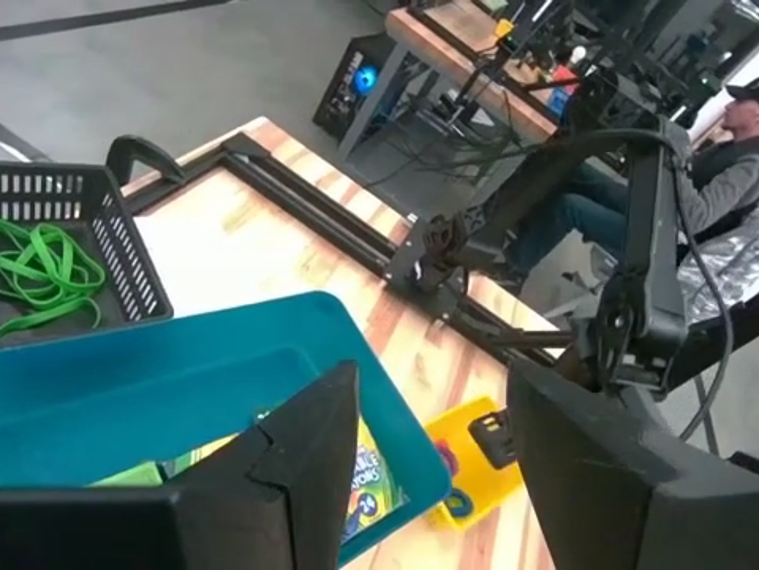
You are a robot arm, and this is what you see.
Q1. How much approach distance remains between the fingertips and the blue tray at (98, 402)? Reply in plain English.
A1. Estimated 19.7 cm.

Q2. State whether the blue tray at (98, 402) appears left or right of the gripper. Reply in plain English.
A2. Left, that's it.

